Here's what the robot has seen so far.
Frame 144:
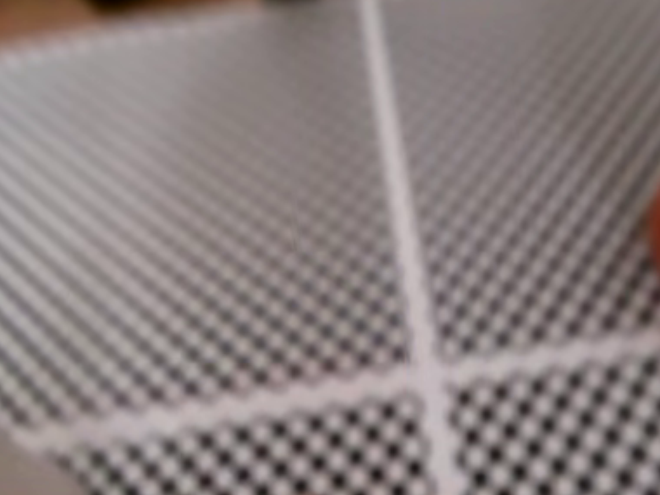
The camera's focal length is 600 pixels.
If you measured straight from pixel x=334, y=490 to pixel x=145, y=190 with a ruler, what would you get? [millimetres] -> about 150 mm
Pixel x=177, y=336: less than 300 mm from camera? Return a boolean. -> true
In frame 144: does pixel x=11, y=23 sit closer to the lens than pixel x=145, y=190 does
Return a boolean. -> false
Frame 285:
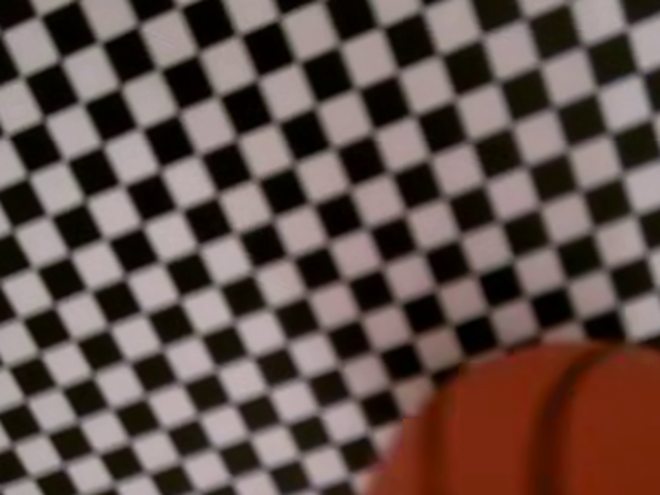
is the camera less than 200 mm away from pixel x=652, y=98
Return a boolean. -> true
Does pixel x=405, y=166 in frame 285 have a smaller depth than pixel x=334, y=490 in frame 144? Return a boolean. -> true
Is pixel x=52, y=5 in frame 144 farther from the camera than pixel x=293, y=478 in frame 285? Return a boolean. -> true
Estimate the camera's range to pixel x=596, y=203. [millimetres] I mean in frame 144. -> about 235 mm
